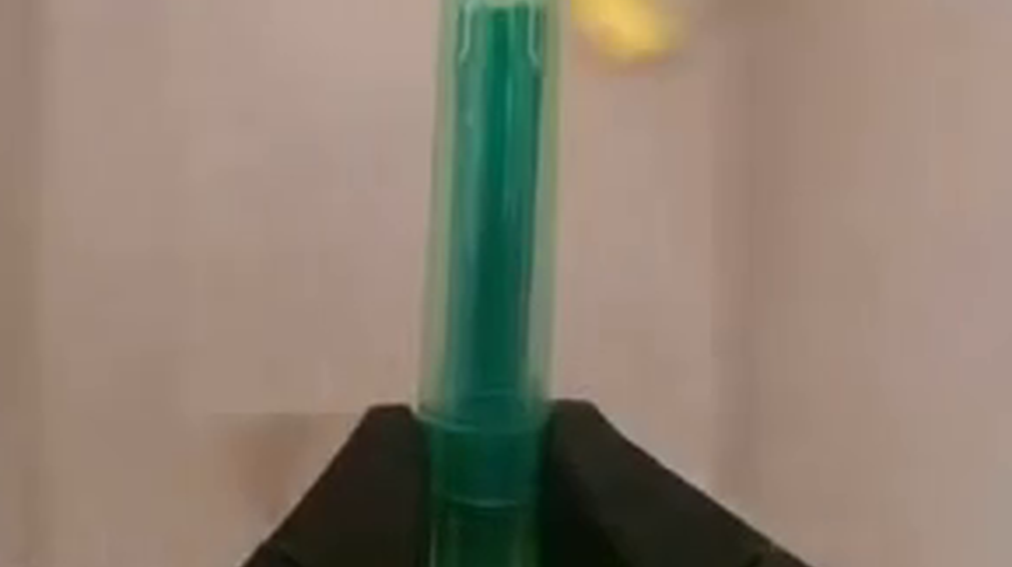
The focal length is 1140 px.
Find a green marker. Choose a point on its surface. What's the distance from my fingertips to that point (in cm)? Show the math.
Where the fingertips would meet: at (489, 468), depth: about 11.0 cm
Green marker: at (488, 229), depth: about 9.6 cm
Forward = object depth - fingertip depth = 9.6 - 11.0 = -1.4 cm
Right of the fingertips: about -0.1 cm
Down from the fingertips: about -2.2 cm
Distance = sqrt(forward^2 + right^2 + down^2) = sqrt((-1.4)^2 + (-0.1)^2 + (-2.2)^2) = 2.6 cm
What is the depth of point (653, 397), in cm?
19.1
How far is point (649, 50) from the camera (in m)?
0.19
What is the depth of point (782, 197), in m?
0.19
